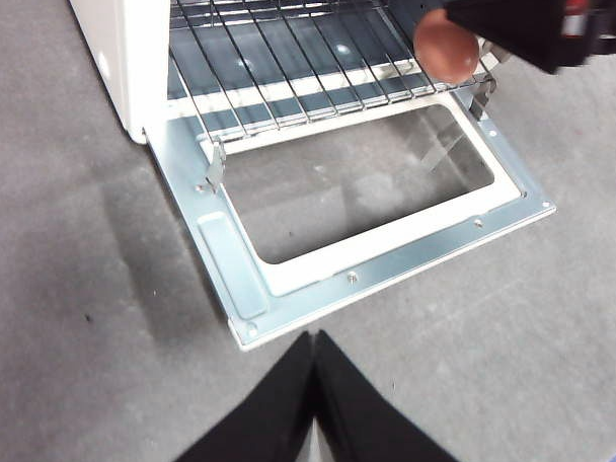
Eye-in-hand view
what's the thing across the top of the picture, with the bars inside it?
a small toaster oven
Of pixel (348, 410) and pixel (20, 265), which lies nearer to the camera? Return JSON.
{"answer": "pixel (348, 410)"}
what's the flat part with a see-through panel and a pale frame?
it's the oven's door, folded open.
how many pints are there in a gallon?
there are 8 pints in a gallon.
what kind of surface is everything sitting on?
a plain grey surface
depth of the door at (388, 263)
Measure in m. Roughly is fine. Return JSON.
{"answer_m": 0.33}
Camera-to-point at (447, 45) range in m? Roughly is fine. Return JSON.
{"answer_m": 0.32}
